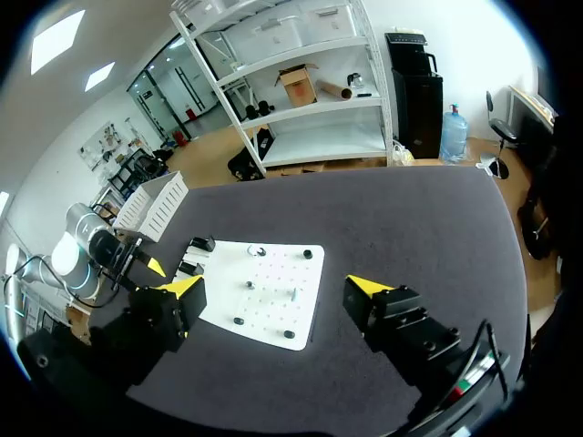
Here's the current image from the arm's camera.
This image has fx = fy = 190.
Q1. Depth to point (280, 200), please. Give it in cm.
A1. 40.3cm.

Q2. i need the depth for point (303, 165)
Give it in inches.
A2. 65.4in.

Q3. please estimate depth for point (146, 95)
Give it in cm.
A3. 287.7cm.

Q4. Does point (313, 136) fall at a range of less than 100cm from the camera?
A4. Nope.

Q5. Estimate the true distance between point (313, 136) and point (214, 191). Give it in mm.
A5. 1445mm.

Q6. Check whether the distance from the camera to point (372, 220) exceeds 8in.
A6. Yep.

